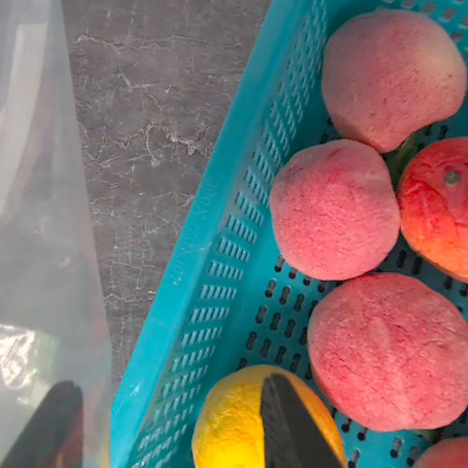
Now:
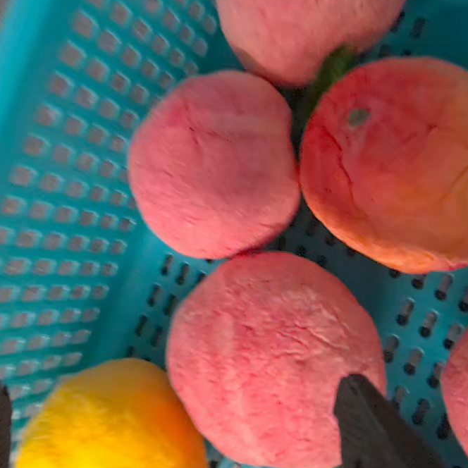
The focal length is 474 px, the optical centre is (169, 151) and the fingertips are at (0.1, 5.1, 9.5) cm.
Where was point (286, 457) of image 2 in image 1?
[431, 415]
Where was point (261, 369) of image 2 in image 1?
[415, 354]
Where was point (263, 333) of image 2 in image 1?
[412, 329]
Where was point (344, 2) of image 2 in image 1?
[440, 99]
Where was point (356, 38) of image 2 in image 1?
[436, 121]
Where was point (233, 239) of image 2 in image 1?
[367, 264]
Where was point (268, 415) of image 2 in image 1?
[423, 385]
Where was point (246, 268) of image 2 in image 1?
[377, 285]
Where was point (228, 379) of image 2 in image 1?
[388, 364]
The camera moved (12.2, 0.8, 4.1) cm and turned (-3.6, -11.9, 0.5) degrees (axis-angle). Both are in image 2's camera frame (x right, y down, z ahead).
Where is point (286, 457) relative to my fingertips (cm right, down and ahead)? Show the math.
Match in image 1: (431, 415)
Lens distortion: small
Corrected for the turn = (431, 415) rotated by (3.6, 11.9, -0.5) degrees = (568, 411)
Disparity in x = 568 - 286 = 282 px
Pixels from centre = 568 - 169 = 399 px
Depth = (focal length * move right - pixels from centre * move ahead) / disparity = (474 * 12.2 - 399 * 4.1) / 282 = (5782.8 - 1635.9) / 282 = 4146.9 / 282 = 14.7 cm
Right of the camera ~ 3.6 cm
Down from the camera ~ 8.9 cm
From the fingertips = (right, down, depth) - fingertips = (3.6, 8.9, 14.7) - (0.1, 5.1, 9.5) = (3.5, 3.8, 5.2) cm
Is that point where the fingertips would close? no
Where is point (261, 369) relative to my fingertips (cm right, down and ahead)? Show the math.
Match in image 1: (415, 354)
Lens distortion: small
Corrected for the turn = (415, 354) rotated by (3.6, 11.9, -0.5) degrees = (550, 343)
Disparity in x = 550 - 261 = 289 px
Pixels from centre = 550 - 169 = 381 px
Depth = (focal length * move right - pixels from centre * move ahead) / disparity = (474 * 12.2 - 381 * 4.1) / 289 = (5782.8 - 1562.1) / 289 = 4220.7 / 289 = 14.6 cm
Right of the camera ~ 2.9 cm
Down from the camera ~ 6.3 cm
From the fingertips = (right, down, depth) - fingertips = (2.9, 6.3, 14.6) - (0.1, 5.1, 9.5) = (2.8, 1.2, 5.1) cm
Is that point where the fingertips would close? no
